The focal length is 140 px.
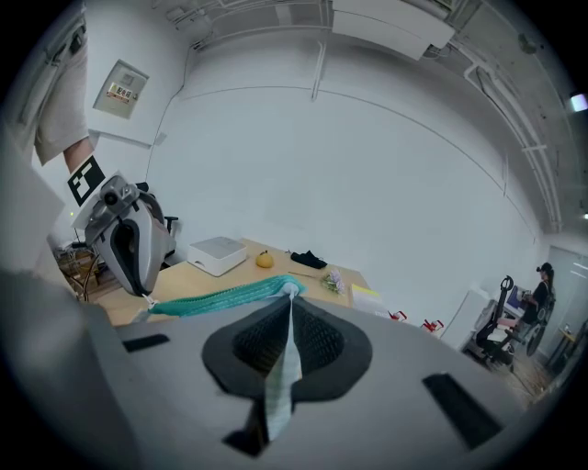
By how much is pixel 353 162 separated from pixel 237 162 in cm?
91.8

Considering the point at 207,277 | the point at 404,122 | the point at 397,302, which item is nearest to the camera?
the point at 207,277

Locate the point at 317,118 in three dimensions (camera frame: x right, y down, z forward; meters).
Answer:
(0.185, -0.879, 0.905)

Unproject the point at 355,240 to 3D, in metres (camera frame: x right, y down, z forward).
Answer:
(0.465, 0.078, 0.998)

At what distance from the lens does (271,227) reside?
1076 millimetres

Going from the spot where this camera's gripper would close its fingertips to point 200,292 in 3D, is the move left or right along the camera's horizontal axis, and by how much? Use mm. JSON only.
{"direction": "left", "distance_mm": 327}

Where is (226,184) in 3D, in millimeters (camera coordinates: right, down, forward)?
(-572, -398, 1078)

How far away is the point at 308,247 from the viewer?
1061 mm

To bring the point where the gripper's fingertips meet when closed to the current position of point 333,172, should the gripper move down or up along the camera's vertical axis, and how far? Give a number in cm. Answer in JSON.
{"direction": "up", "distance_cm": 48.3}

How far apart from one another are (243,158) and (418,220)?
152.2 centimetres

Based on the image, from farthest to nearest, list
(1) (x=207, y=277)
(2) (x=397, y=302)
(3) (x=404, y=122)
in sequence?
(2) (x=397, y=302) > (3) (x=404, y=122) > (1) (x=207, y=277)

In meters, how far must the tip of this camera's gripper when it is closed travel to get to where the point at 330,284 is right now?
0.642

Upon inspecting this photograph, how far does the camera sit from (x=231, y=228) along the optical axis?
1127mm

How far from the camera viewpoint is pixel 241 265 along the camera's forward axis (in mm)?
695

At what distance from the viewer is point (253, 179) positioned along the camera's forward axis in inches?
40.92

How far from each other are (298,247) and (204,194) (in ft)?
3.196

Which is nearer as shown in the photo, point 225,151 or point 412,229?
point 412,229

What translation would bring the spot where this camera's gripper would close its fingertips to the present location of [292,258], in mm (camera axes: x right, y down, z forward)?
(-1, 144, 864)

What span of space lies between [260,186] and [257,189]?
1.22 inches

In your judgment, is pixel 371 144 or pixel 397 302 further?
pixel 397 302

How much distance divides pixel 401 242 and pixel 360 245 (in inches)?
13.74

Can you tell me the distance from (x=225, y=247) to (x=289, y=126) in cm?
100.5

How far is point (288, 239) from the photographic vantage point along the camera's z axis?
42.24 inches

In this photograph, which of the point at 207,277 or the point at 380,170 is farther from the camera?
the point at 380,170

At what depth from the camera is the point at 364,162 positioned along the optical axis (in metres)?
0.906

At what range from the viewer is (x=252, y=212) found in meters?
1.080

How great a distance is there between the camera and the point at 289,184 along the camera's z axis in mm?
1006
